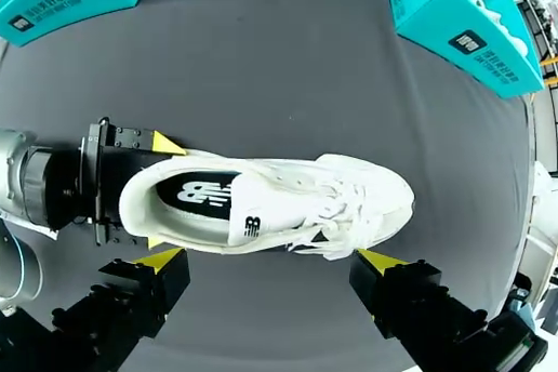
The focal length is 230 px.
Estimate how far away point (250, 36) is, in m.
0.248
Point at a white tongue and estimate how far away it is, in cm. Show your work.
Location: (262, 208)
Opposite edges: (231, 209), (307, 214)
Size in the image = √((307 - 231)² + (214 - 209)²) = 76 px
True size ≈ 5.6 cm
Depth = focal length × true size / size in the image = 230 × 5.6 / 76 = 16.9 cm
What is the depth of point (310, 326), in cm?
26.3
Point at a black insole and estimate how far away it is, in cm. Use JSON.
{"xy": [200, 194], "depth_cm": 20.2}
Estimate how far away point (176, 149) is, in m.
0.212
